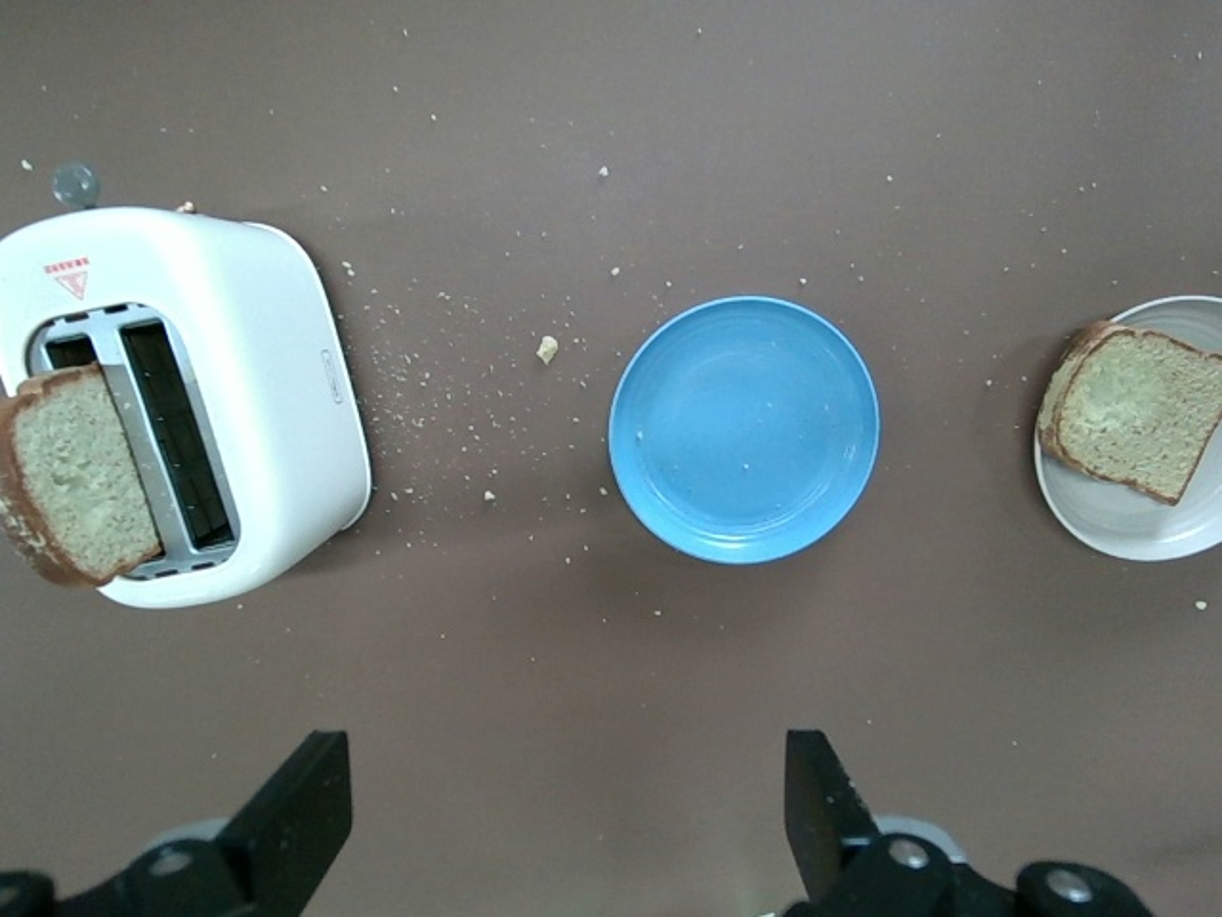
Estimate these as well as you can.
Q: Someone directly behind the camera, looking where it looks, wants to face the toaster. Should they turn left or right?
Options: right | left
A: left
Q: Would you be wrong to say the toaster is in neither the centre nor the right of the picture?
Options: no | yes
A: no
